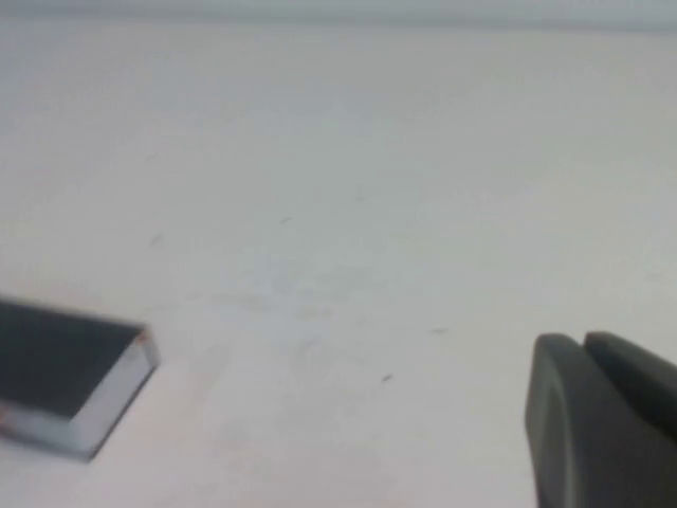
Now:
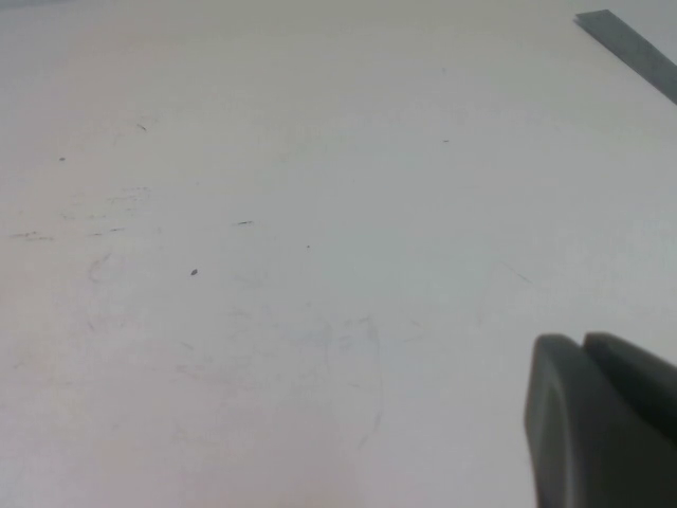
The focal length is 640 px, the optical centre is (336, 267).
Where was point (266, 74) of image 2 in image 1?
[460, 163]
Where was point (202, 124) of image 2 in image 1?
[398, 213]
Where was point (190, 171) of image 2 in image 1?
[385, 265]
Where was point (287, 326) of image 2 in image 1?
[469, 456]
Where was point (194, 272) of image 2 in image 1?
[384, 377]
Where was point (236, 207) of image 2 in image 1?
[426, 313]
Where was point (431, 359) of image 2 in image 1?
out of view
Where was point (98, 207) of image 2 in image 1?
[303, 290]
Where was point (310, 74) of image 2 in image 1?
[504, 169]
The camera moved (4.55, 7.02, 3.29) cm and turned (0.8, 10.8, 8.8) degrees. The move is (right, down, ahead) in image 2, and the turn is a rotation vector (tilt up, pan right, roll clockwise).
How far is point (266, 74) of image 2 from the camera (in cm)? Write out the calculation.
Same point in image 1: (460, 163)
Lens distortion: small
Corrected for the turn = (460, 163) rotated by (-0.8, -10.8, -8.8) degrees = (322, 165)
Parallax in y = 165 - 74 = 91 px
Pixels from centre = 165 - 267 = -102 px
Depth = (focal length * move down - pixels from centre * move ahead) / parallax = (640 * 7.02 - (-102) * 3.29) / 91 = (4492.8 - (-335.58)) / 91 = 4828.38 / 91 = 53.1 cm
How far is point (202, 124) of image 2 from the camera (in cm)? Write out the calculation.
Same point in image 1: (398, 213)
Lens distortion: small
Corrected for the turn = (398, 213) rotated by (-0.8, -10.8, -8.8) degrees = (269, 222)
Parallax in y = 222 - 124 = 98 px
Pixels from centre = 222 - 267 = -45 px
Depth = (focal length * move down - pixels from centre * move ahead) / parallax = (640 * 7.02 - (-45) * 3.29) / 98 = (4492.8 - (-148.05)) / 98 = 4640.85 / 98 = 47.4 cm
